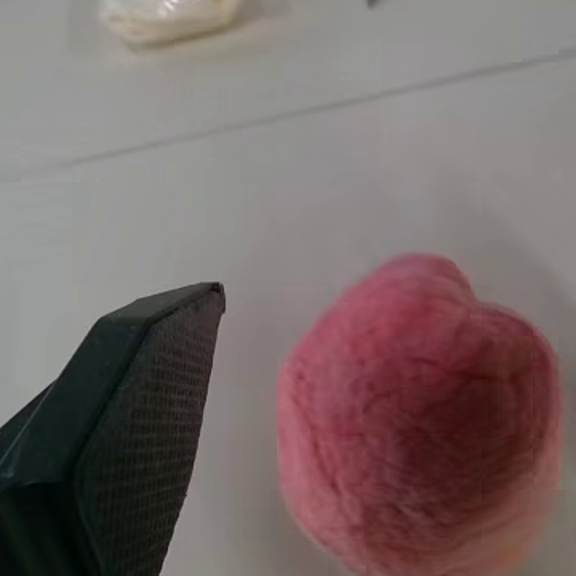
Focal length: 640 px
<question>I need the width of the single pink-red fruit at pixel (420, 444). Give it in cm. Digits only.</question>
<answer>5.8</answer>
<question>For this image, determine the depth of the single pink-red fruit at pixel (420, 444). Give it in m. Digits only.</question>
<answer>0.108</answer>
